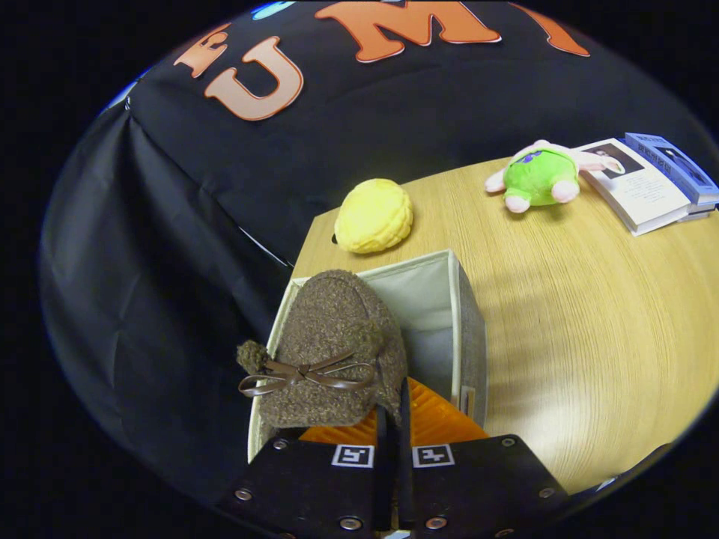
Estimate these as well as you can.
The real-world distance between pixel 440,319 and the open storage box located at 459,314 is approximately 5.1 inches.
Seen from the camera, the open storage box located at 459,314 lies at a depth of 5.8 inches.
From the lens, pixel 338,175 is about 25.7 inches away.
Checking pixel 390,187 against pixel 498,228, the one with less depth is pixel 498,228.
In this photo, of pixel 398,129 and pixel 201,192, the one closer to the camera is pixel 398,129.
